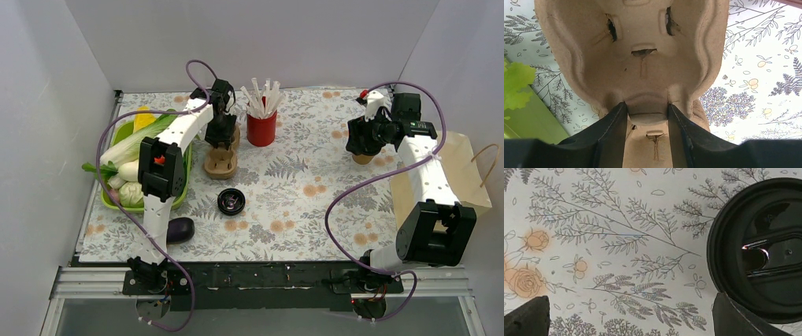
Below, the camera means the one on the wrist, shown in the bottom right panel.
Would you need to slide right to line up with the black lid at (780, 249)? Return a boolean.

true

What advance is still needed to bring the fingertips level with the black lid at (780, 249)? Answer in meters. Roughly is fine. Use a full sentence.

The fingertips would draw even with the black lid at (780, 249) after a forward move of 0.06 meters.

